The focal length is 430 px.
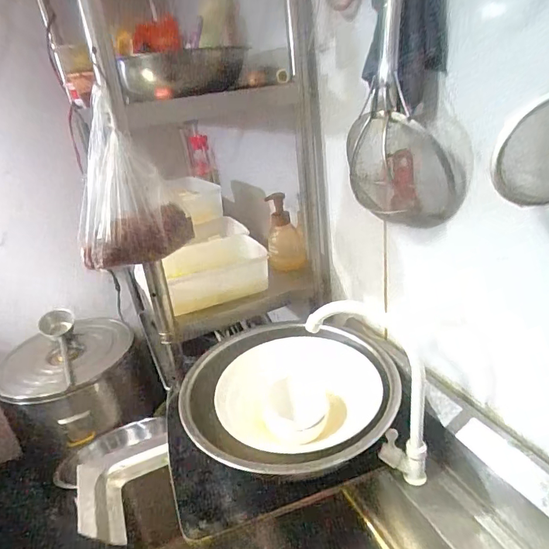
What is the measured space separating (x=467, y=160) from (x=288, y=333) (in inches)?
19.52

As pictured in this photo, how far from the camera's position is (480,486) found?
2.115ft

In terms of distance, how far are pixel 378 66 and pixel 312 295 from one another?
564 mm

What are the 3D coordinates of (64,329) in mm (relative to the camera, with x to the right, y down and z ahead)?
(-791, 208, 1611)

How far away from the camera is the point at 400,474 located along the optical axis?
2.260 feet

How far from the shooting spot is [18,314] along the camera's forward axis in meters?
1.55

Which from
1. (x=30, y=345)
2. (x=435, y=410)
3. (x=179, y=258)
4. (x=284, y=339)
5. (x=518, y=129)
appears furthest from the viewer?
(x=30, y=345)

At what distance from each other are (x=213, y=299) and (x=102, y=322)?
0.93 metres

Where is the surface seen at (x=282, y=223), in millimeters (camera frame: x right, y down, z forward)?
(22, -130, 1091)

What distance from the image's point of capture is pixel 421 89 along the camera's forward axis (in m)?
0.59

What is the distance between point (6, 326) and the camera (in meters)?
1.53

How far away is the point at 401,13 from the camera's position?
0.52 metres

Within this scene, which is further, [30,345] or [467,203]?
[30,345]

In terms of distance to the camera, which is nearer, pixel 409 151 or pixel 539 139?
pixel 539 139

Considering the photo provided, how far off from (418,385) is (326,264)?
39.2 centimetres

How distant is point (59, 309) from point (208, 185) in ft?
2.70

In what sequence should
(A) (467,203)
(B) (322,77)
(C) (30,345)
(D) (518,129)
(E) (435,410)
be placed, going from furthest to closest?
(C) (30,345) → (B) (322,77) → (E) (435,410) → (A) (467,203) → (D) (518,129)

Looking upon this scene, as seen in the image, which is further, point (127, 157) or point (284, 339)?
point (284, 339)

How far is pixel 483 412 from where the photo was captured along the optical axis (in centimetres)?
65.6

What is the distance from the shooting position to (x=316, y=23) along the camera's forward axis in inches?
27.48

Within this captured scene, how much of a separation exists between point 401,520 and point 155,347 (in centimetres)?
113.1

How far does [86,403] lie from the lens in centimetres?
134.0

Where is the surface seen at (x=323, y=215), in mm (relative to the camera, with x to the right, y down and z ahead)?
(110, -133, 962)
